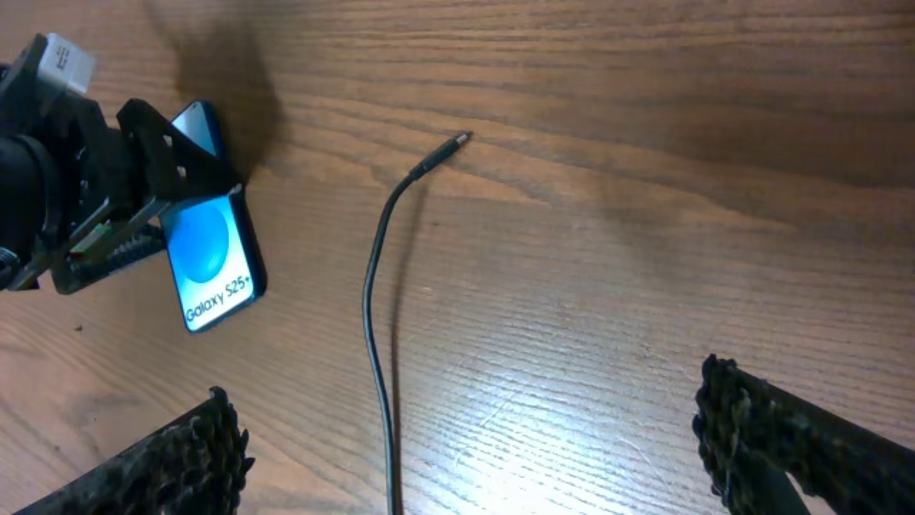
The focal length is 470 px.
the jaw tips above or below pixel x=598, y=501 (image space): Above
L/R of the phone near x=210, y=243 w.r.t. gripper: Left
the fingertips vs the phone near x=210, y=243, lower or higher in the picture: Lower
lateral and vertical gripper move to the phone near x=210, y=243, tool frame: 16.5 cm left; 5.1 cm down
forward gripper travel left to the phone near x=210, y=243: 21.4 cm
